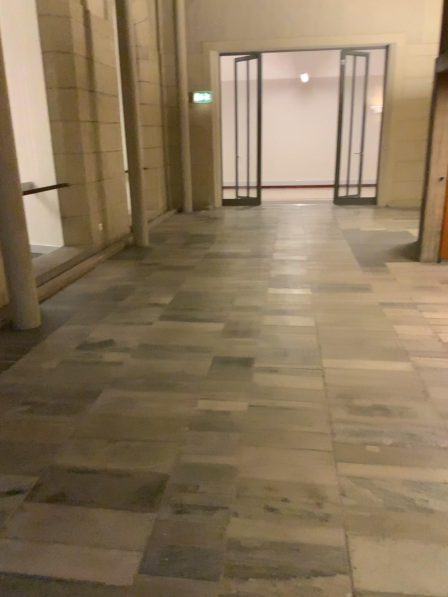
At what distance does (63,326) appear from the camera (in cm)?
409

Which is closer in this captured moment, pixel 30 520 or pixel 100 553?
pixel 100 553

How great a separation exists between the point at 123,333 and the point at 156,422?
1353 millimetres

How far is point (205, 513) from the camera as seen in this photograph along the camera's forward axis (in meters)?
2.04

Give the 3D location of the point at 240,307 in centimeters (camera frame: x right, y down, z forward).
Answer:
(16, 14, 449)

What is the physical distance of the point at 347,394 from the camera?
2.99 meters

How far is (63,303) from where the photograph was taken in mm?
4668

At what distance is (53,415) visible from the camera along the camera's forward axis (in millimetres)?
2770

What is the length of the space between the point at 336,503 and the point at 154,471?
83 cm

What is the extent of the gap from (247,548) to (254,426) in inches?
33.2

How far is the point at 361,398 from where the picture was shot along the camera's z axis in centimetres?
293

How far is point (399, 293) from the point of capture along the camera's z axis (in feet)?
15.9

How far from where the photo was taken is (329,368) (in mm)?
3318

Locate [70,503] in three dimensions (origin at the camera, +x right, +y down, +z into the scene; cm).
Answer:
(-64, 89, 209)

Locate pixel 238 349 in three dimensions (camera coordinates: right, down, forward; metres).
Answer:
(0.11, 0.42, 3.62)

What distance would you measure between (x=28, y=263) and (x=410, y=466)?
128 inches

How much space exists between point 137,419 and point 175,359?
79 centimetres

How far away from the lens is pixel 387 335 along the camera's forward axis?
385 centimetres

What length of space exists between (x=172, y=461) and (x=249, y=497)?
1.43 ft
